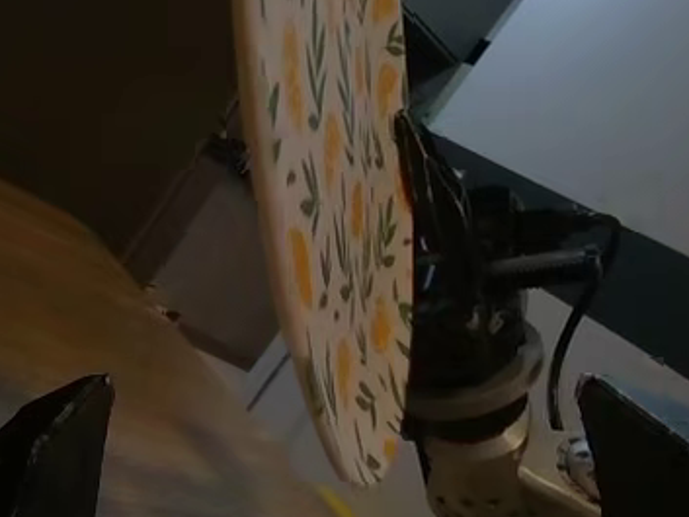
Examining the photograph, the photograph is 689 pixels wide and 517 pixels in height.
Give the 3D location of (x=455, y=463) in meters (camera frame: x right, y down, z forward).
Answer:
(0.049, 0.091, 0.348)

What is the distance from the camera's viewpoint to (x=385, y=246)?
0.787 feet

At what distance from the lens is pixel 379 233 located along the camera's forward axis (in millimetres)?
235

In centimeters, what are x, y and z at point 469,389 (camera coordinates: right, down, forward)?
(5.0, 5.3, 32.4)

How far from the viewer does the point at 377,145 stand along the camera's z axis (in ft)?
0.792

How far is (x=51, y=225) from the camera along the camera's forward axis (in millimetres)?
831

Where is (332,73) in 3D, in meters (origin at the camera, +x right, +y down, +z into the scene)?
(-0.003, -0.043, 0.188)

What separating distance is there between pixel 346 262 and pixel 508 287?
15.1cm

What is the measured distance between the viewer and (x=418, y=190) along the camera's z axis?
29.3 centimetres

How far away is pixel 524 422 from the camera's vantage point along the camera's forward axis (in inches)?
13.50

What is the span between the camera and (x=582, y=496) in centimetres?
35.9

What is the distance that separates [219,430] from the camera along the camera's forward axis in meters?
0.568

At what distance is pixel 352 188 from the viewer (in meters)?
0.204
